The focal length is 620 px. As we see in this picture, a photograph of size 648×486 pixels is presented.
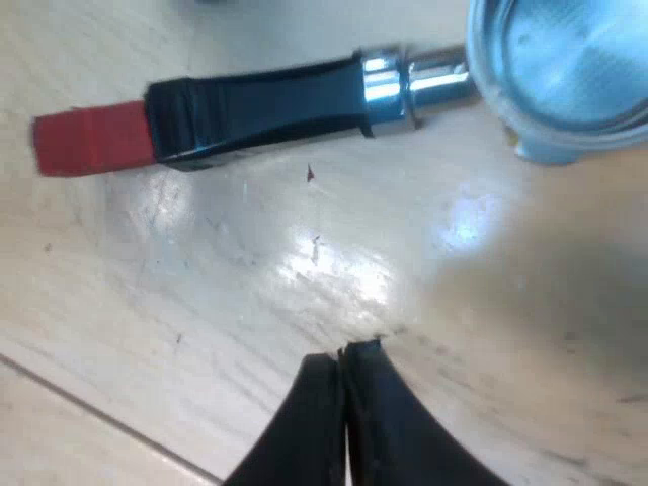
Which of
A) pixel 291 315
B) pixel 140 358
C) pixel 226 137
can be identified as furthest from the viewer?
pixel 140 358

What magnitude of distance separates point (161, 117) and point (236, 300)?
0.226 ft

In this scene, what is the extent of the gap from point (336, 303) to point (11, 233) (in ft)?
0.457

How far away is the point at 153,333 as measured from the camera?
236 millimetres

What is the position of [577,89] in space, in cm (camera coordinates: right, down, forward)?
(6.6, -4.5, 16.9)

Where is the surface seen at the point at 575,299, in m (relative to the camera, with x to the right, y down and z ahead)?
(0.072, 0.013, 0.185)

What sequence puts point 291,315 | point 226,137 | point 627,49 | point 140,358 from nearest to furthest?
1. point 627,49
2. point 226,137
3. point 291,315
4. point 140,358

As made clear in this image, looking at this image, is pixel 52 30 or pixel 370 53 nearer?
pixel 370 53

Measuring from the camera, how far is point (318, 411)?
0.283 feet

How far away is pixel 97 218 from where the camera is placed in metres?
0.237

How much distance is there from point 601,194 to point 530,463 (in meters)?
0.086

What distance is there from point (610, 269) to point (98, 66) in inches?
7.33

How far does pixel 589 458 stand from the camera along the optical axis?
0.191 meters

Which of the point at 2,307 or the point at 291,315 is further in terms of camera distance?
the point at 2,307

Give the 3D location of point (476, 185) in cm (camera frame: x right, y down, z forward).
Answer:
(4.4, -2.1, 18.9)

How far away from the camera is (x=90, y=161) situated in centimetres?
20.2

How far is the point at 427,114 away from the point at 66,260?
152mm

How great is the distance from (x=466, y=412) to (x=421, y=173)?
0.257 feet

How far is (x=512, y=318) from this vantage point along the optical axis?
0.192 m

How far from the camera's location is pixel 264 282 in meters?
0.218

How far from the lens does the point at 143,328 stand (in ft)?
0.779

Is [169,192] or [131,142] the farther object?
[169,192]

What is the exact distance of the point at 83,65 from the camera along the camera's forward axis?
22.8cm
